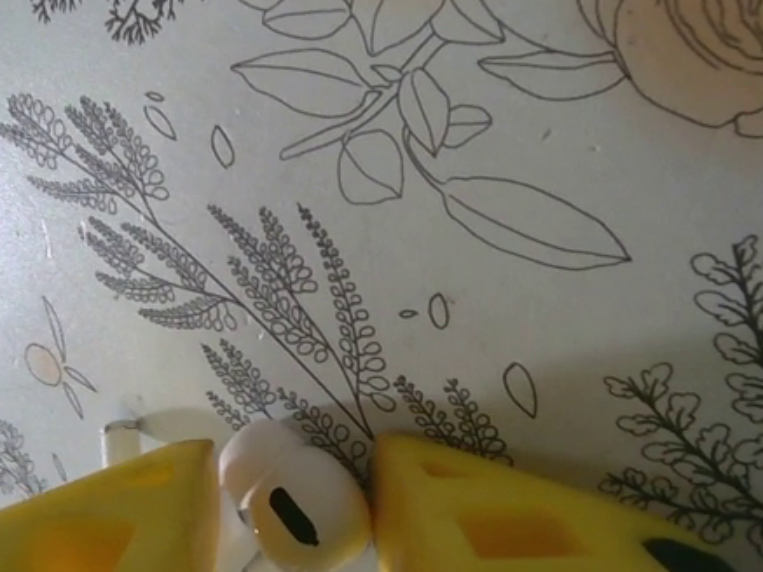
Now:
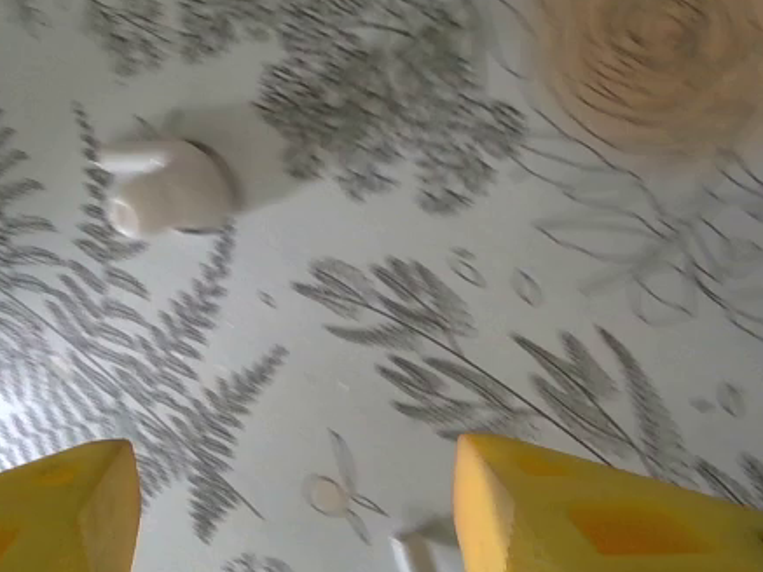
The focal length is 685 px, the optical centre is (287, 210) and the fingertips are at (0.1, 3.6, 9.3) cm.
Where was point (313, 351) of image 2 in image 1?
[18, 204]
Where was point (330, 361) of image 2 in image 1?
[35, 218]
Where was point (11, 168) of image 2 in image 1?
out of view
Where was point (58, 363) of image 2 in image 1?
out of view
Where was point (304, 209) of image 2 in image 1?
out of view
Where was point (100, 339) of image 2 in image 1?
out of view
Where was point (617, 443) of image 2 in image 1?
[314, 346]
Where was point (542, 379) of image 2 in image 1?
[237, 260]
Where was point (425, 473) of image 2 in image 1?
[129, 354]
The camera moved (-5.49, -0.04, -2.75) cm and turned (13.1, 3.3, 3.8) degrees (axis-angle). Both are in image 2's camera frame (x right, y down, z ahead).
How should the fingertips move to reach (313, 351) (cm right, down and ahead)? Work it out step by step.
Same point in image 1: (18, 204)
Lens distortion: small
With the camera's turn undone = (18, 204) rotated by (-13.1, -3.3, -3.8) degrees = (-32, 385)
Parallax in x = -32 - 313 = -345 px
Pixels from centre = -32 - 287 = -319 px
Depth = (focal length · move right - pixels from centre · move ahead) / parallax = (685 · (-5.49) - (-319) · (-2.75)) / (-345) = (-3760.65 - 877.25) / (-345) = -4637.9 / (-345) = 13.4 cm
Right of the camera = (x - centre x) · depth / focal length = (313 - 287) · 13.4 / 685 = 0.5 cm
Down from the camera = (y - centre y) · depth / focal length = (351 - 210) · 13.4 / 685 = 2.8 cm
Offset = (right, down, depth) - fingertips = (0.5, 2.8, 13.4) - (0.1, 3.6, 9.3) = (0.4, -0.8, 4.1) cm
Would the fingertips close on that exact spot? no
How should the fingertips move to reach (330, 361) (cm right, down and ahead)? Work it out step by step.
Same point in image 1: (35, 218)
Lens distortion: small
With the camera's turn undone = (35, 218) rotated by (-13.1, -3.3, -3.8) degrees = (-14, 399)
Parallax in x = -14 - 330 = -344 px
Pixels from centre = -14 - 287 = -301 px
Depth = (focal length · move right - pixels from centre · move ahead) / parallax = (685 · (-5.49) - (-301) · (-2.75)) / (-344) = (-3760.65 - 827.75) / (-344) = -4588.4 / (-344) = 13.3 cm
Right of the camera = (x - centre x) · depth / focal length = (330 - 287) · 13.3 / 685 = 0.8 cm
Down from the camera = (y - centre y) · depth / focal length = (361 - 210) · 13.3 / 685 = 2.9 cm
Offset = (right, down, depth) - fingertips = (0.8, 2.9, 13.3) - (0.1, 3.6, 9.3) = (0.7, -0.7, 4.0) cm
Would the fingertips close on that exact spot? no
